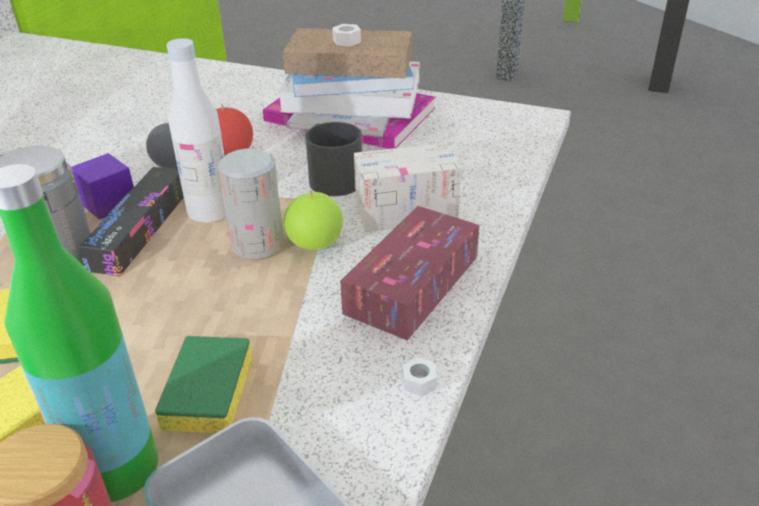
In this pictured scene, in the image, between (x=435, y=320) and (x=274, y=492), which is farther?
(x=435, y=320)

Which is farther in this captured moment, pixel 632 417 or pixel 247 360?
pixel 632 417

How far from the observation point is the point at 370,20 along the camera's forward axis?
12.565 feet

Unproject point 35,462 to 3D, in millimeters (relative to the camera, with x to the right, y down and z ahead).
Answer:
(-248, 152, 538)

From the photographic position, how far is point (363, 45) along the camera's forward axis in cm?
114.5

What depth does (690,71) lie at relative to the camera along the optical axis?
10.658 ft

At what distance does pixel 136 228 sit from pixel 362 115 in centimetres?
40.9

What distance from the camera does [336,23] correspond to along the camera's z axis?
12.498ft

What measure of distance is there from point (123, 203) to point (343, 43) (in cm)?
42.1

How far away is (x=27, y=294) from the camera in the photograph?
20.40 inches

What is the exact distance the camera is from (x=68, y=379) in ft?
1.800

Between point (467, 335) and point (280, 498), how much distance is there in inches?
10.68

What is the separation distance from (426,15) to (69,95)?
2859 millimetres

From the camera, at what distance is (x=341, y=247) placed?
93.0 cm

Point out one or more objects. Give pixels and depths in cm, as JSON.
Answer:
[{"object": "box", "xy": [405, 183], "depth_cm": 92.5}, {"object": "sponge", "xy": [205, 384], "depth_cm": 70.8}]

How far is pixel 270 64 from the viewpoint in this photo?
3388 millimetres

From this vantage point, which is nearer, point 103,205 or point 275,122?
point 103,205

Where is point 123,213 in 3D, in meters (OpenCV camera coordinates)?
(-0.319, -0.049, 0.929)
